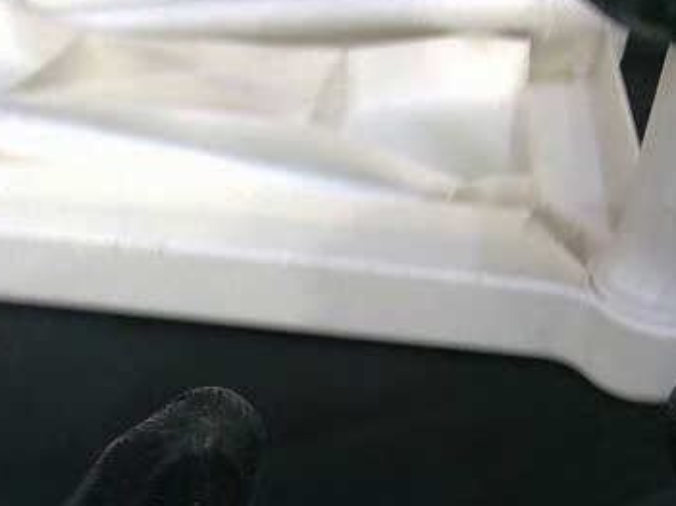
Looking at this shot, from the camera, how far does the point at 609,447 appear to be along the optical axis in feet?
0.906

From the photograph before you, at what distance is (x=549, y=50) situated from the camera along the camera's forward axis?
506 mm

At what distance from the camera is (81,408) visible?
0.997 ft

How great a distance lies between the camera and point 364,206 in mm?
347

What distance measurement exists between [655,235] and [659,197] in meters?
0.014

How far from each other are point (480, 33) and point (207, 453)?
47.3cm

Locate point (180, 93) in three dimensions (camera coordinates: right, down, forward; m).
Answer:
(-0.087, -0.089, 0.466)

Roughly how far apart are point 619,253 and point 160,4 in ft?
1.293

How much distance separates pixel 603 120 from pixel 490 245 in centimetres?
16.7

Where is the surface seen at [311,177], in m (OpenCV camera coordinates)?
(-0.011, -0.033, 0.367)

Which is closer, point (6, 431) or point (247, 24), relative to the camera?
point (6, 431)

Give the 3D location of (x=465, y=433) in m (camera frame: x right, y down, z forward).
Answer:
(0.048, 0.068, 0.288)

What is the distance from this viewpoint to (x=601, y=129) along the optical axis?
1.431 feet

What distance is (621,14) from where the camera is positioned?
0.228 m

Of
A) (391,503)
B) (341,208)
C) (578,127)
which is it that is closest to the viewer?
(391,503)

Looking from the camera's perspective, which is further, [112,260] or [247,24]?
[247,24]

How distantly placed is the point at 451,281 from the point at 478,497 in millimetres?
82

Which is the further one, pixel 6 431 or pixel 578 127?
pixel 578 127

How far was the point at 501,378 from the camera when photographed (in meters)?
0.310

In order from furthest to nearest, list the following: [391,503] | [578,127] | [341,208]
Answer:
[578,127]
[341,208]
[391,503]

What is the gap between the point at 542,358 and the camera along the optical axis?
31.4 centimetres

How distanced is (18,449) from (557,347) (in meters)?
0.204

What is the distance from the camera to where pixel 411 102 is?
0.489 meters
